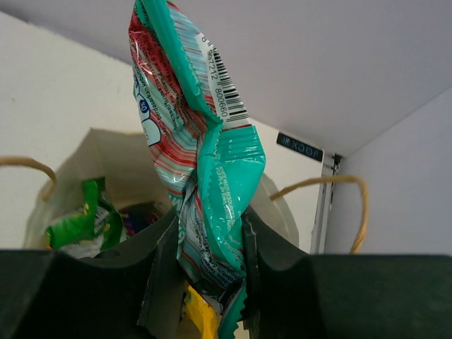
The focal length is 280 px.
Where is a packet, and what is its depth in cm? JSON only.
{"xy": [205, 145], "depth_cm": 9.6}
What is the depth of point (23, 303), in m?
0.030
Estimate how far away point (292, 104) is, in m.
0.542
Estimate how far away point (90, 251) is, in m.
0.221
